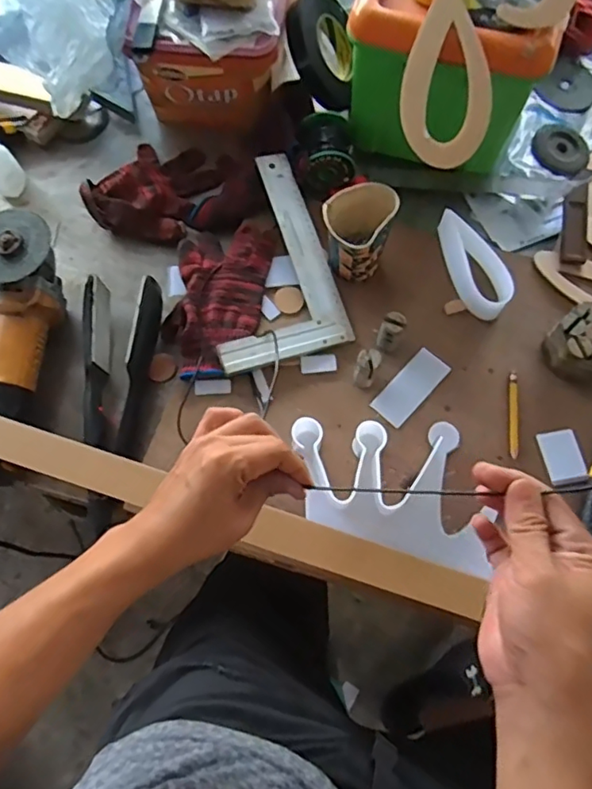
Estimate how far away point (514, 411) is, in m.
0.59
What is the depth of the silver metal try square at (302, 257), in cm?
65.2
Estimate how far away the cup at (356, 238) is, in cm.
62.8
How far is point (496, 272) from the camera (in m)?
0.62
